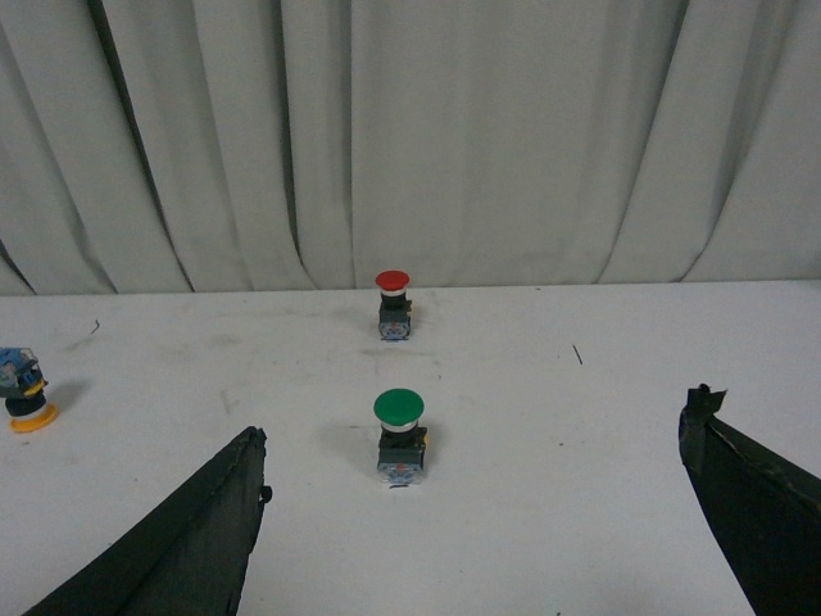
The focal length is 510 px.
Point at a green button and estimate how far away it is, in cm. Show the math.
Location: (398, 407)
Endpoints: (373, 407), (422, 407)
Size in pixels = 422 - 373 = 49 px
Physical size ≈ 3.6 cm
Depth = focal length · physical size / size in pixels = 510 · 3.6 / 49 = 37.5 cm
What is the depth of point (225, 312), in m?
0.659
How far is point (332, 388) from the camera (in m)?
0.524
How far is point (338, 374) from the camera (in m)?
0.542
